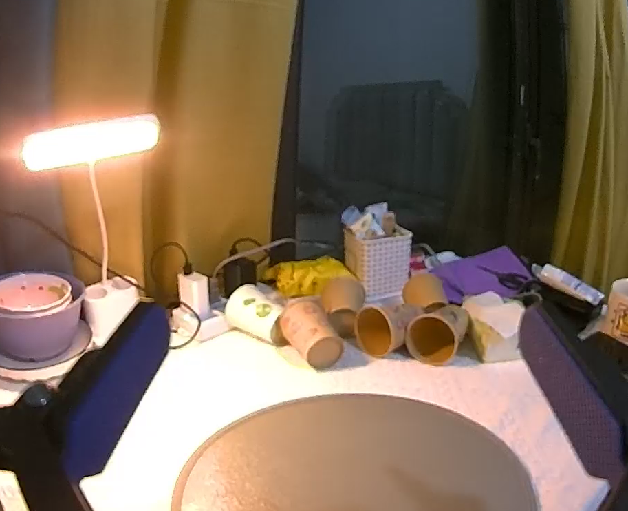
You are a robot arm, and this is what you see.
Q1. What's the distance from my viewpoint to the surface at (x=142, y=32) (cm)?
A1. Depth: 45.5 cm.

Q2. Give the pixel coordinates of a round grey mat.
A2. (x=355, y=500)

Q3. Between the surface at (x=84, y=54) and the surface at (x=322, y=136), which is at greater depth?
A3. The surface at (x=322, y=136) is deeper.

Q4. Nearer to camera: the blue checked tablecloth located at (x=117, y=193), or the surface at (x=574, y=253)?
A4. I can't spot any blue checked tablecloth.

